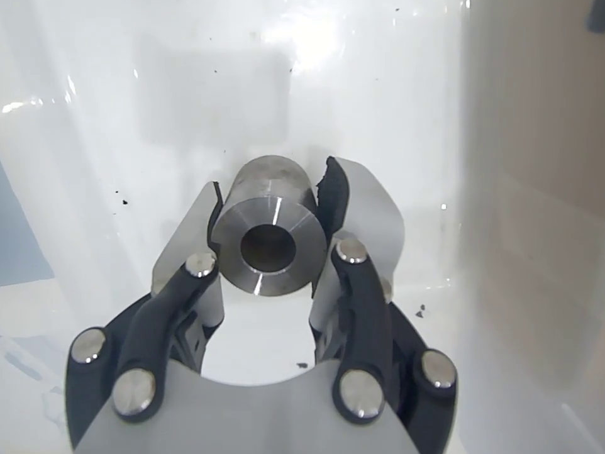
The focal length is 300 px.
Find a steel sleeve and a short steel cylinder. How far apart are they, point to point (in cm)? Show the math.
Steel sleeve: at (268, 243), depth ≈ 9.9 cm
Short steel cylinder: at (271, 200), depth ≈ 9.3 cm
Gap across the image ≈ 1.4 cm
Depth gap = 9.9 - 9.3 = 0.6 cm
Total distance = √(gap across the image² + depth gap²) = √(1.4² + 0.6²) = 1.5 cm
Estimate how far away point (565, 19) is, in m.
0.07
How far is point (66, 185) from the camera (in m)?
0.15
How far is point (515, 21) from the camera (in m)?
0.09
